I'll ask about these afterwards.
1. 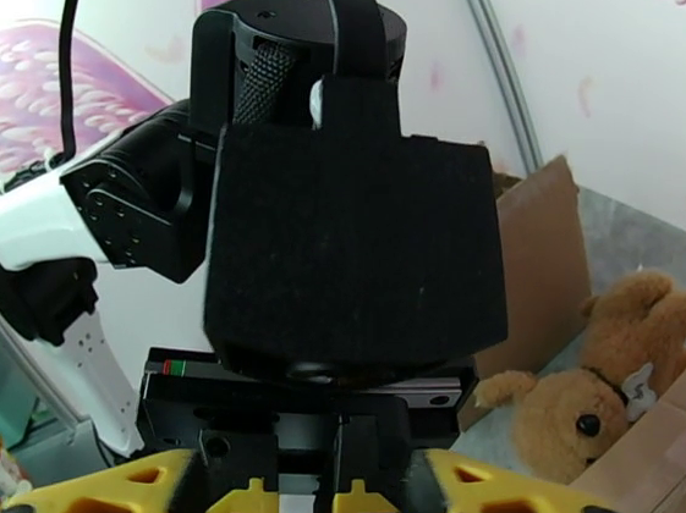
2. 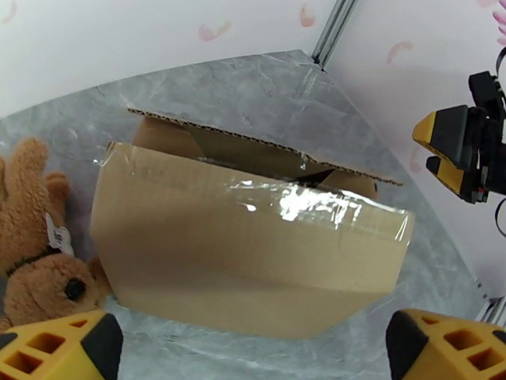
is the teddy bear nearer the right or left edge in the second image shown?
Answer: Left
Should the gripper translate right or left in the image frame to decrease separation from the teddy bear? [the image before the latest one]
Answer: Right
